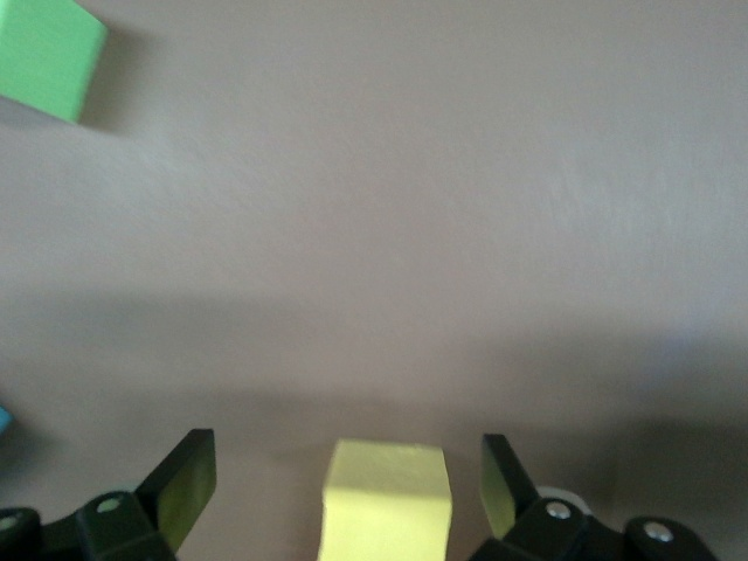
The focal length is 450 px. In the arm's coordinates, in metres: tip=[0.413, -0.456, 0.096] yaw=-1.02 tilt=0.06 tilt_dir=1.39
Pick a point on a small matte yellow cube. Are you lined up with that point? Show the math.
Small matte yellow cube: at (387, 500)
Going straight down, the gripper lands at: (368, 382)
Gap right in the image ≈ 0.012 m
Gap up in the image ≈ -0.039 m
Image right, in the arm's axes = (cos(yaw), sin(yaw)) = (cos(-1.02), sin(-1.02)) = (0.523, -0.852)
Image up, in the arm's axes = (-sin(yaw), cos(yaw)) = (0.852, 0.523)
Move = gap right × image right + gap up × image up = 0.012 × (0.523, -0.852) + (-0.039) × (0.852, 0.523) = (-0.027, -0.031) m
New position = tip + move = (0.413, -0.456) + (-0.027, -0.031) = (0.386, -0.487) m
Distance to move = √((-0.027)² + (-0.031)²) = 0.041 m
Lined up (within 0.02 m)? 0.041 ≥ 0.02, so no
